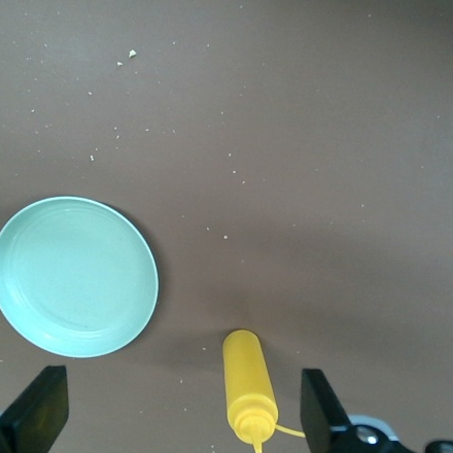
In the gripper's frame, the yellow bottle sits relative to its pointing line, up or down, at 0.11 meters down.
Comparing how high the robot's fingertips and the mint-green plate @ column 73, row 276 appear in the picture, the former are lower.
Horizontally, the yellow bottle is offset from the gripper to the right.
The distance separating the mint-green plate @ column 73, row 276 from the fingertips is 0.36 meters.
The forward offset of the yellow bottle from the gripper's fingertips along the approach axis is 0.21 meters.
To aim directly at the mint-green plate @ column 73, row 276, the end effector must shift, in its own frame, down.
